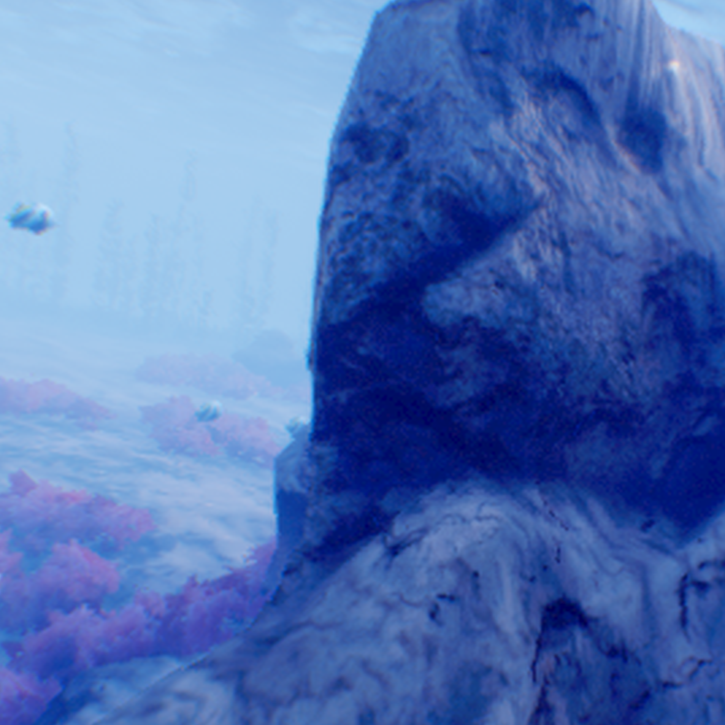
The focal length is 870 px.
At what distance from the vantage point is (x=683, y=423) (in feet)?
19.1

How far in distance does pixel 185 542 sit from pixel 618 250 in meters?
8.59

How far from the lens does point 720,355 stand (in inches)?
230

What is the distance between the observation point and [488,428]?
17.6ft

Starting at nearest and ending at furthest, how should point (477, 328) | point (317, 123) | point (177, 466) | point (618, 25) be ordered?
point (477, 328)
point (618, 25)
point (177, 466)
point (317, 123)

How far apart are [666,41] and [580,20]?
3.18 feet

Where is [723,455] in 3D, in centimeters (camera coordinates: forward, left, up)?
(590, -264, -68)

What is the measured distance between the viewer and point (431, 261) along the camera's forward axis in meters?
5.42

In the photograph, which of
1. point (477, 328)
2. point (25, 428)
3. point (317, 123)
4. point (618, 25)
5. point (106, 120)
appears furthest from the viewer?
point (106, 120)

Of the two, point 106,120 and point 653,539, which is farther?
point 106,120

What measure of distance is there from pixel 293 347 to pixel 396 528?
28.7m

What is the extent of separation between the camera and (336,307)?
5.70 meters

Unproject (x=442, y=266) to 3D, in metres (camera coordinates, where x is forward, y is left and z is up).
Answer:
(5.44, -0.53, 0.58)

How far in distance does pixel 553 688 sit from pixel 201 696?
1.92 meters

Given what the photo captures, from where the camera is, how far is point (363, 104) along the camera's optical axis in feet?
19.7

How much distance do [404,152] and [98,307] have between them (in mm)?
41243

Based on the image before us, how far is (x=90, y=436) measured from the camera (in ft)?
60.6

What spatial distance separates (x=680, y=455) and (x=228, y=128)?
194ft

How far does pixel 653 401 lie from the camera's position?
226 inches

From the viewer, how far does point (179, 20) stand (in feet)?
122

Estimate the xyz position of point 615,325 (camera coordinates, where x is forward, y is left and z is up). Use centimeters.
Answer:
(551, -167, 24)

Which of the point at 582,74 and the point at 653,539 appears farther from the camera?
the point at 582,74
